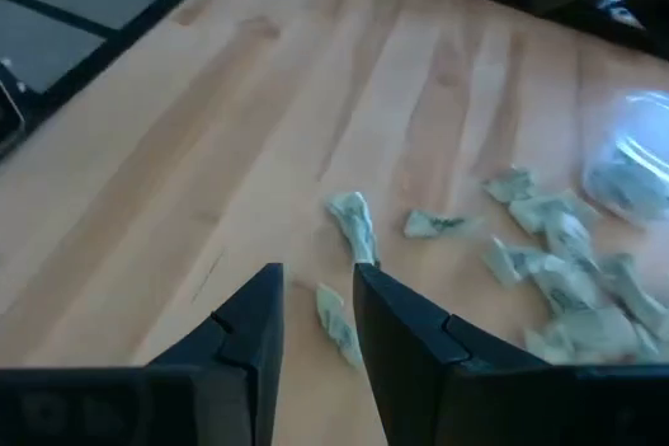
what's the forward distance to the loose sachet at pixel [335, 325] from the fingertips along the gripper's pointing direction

9.0 cm

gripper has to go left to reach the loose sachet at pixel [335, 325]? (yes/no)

no

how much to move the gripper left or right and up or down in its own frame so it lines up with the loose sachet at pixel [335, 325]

right: 1.5 cm, down: 7.7 cm

